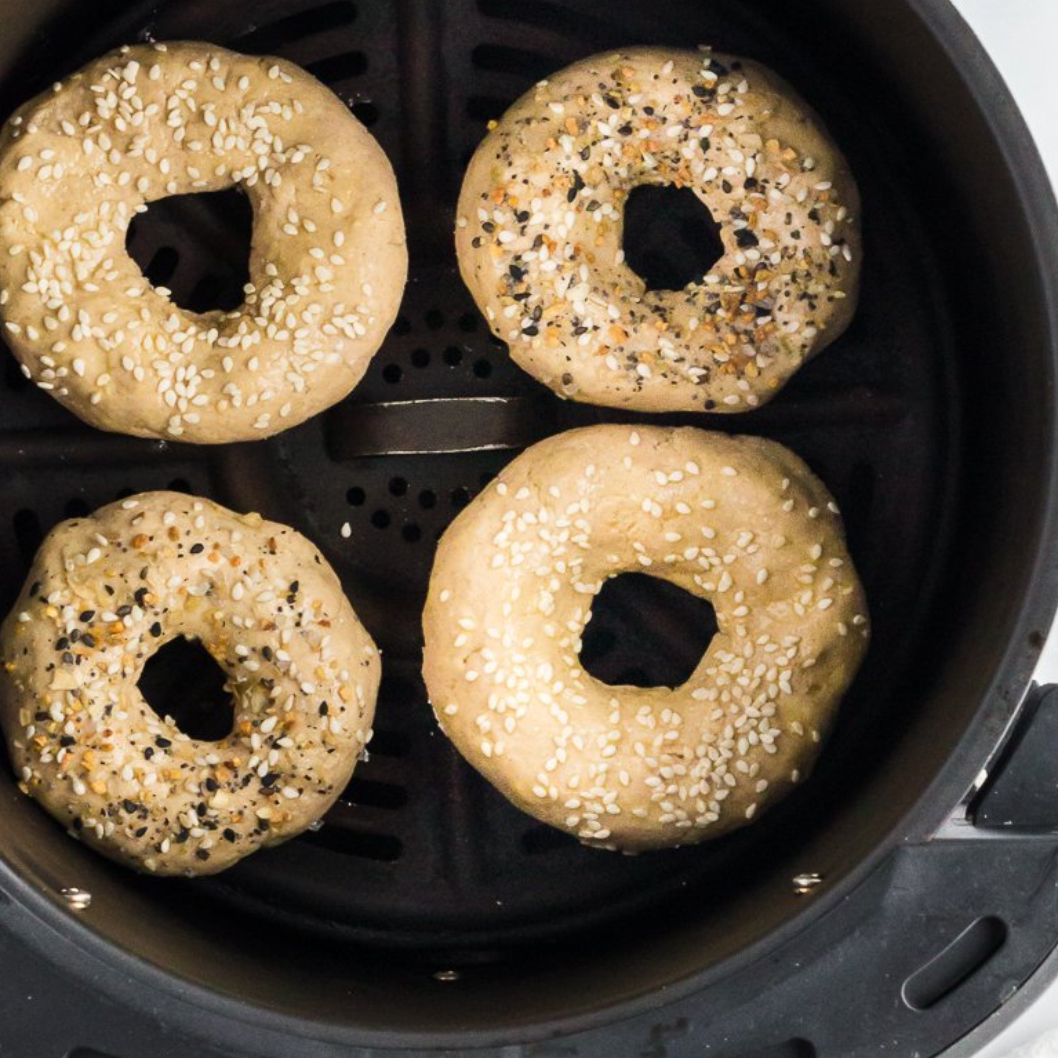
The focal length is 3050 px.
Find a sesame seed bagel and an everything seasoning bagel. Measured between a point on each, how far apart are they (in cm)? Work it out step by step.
Sesame seed bagel: at (684, 541), depth ≈ 61.3 cm
Everything seasoning bagel: at (585, 208), depth ≈ 61.2 cm
Difference in the image plane ≈ 7.0 cm
Depth difference = 61.3 − 61.2 = 0.1 cm
Total distance = √(difference in the image plane² + depth difference²) = √(7.0² + 0.1²) = 7.0 cm
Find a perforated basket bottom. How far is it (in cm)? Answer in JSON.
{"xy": [458, 420], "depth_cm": 63.5}
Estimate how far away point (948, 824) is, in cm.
54.8
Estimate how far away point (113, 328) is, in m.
0.614
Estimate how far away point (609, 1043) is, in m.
0.548
